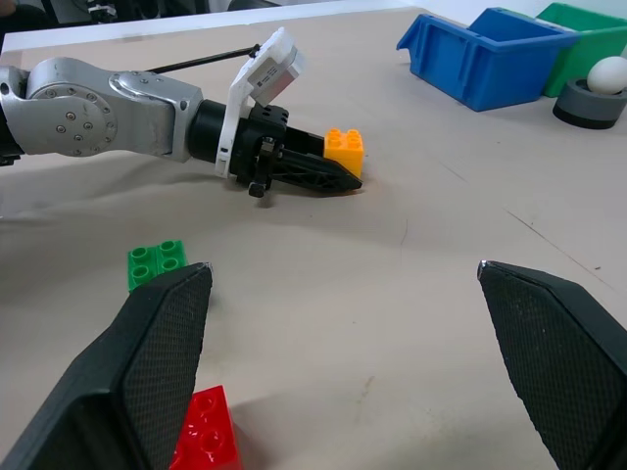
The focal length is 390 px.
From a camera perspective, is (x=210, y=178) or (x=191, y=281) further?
(x=210, y=178)

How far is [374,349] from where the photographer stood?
20.7 centimetres

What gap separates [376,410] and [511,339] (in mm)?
113

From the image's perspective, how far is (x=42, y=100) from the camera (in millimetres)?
246

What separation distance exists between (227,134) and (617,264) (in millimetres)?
288

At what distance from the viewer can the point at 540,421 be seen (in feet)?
0.249

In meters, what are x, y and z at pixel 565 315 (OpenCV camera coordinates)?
(0.046, 0.015, 0.069)

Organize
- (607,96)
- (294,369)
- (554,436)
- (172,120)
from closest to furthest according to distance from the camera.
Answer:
(554,436), (294,369), (172,120), (607,96)

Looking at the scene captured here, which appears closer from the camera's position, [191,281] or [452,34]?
[191,281]

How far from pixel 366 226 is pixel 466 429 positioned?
148 mm

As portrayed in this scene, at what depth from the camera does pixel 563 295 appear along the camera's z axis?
0.073 m

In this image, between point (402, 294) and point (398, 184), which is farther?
point (398, 184)

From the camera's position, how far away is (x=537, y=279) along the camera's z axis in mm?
80

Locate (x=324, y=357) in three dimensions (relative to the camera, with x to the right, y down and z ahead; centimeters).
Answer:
(0.8, 6.5, 20.3)

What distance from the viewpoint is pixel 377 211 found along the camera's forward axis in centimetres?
29.8

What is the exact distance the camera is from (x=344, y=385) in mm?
192

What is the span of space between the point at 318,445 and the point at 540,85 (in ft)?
1.561

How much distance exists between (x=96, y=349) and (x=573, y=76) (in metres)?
0.563

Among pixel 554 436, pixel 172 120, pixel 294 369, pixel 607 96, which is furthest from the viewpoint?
pixel 607 96

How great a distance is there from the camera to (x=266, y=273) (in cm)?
25.2

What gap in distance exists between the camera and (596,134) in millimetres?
408

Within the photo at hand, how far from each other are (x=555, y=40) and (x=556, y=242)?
0.271 m

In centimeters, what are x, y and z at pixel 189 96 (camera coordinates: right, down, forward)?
(-8.9, -10.3, 28.4)
